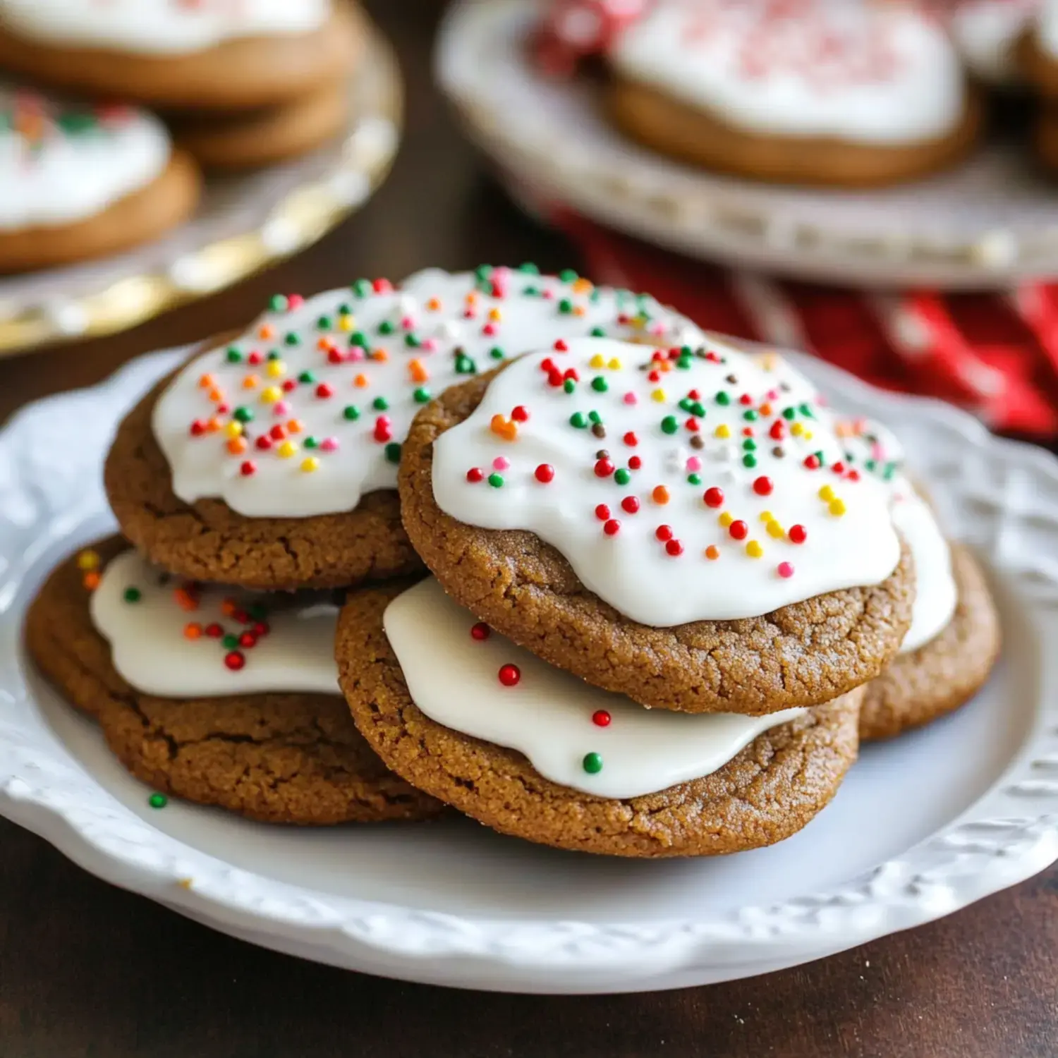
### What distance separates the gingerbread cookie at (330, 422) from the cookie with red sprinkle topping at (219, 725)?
About 0.044 meters, straight-line.

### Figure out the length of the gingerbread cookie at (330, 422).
Probably 0.078 meters.

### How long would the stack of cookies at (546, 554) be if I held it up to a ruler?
Probably 0.122 meters.

